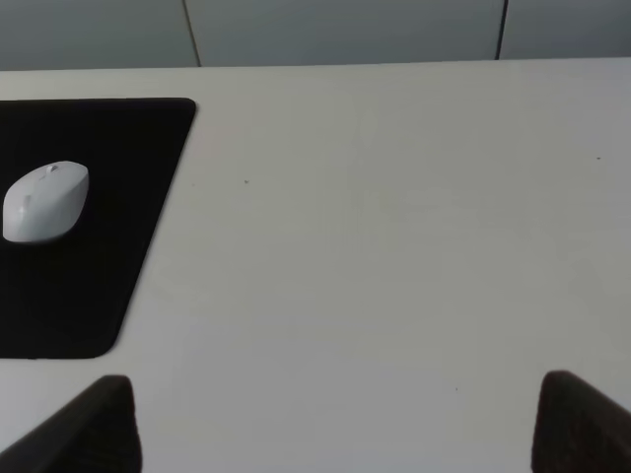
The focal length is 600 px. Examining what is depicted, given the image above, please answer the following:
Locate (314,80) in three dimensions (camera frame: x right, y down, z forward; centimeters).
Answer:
(-0.4, -16.6, 63.5)

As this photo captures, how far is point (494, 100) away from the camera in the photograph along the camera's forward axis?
0.601 m

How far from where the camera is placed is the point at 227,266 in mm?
478

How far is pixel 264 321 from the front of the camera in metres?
0.443

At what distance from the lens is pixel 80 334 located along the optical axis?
1.455ft

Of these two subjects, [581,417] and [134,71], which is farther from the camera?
[134,71]

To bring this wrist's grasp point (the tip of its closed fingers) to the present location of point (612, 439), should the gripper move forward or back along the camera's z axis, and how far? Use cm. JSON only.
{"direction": "back", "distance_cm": 3.0}

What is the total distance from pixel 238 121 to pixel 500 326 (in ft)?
1.051

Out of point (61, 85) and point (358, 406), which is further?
point (61, 85)

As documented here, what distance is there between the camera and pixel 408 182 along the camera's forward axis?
1.743 feet

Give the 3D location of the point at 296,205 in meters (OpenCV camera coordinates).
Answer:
(-0.018, -0.028, 0.518)

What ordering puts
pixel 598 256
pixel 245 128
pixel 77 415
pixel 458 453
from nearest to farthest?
pixel 77 415 < pixel 458 453 < pixel 598 256 < pixel 245 128

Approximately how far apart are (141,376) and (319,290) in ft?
0.465

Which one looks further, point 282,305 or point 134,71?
point 134,71

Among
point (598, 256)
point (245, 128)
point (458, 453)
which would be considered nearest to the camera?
point (458, 453)

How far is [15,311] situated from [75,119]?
23.5 cm

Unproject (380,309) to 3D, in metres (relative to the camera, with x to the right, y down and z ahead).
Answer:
(0.046, 0.054, 0.446)

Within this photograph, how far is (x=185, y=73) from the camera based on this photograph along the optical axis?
2.144 feet

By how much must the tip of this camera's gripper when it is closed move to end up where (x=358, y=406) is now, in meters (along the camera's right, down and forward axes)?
(0.024, 0.082, 0.278)

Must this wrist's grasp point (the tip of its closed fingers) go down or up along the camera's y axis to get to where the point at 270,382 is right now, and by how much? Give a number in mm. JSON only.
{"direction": "down", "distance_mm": 69}

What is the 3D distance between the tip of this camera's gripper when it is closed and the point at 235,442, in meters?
0.289

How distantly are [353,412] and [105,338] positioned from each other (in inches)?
7.39

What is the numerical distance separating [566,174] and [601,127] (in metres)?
0.079

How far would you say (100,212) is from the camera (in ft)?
1.720

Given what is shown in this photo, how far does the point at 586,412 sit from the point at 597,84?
594 millimetres

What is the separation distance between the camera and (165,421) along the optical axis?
1.303ft

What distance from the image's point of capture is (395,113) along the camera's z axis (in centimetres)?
59.4
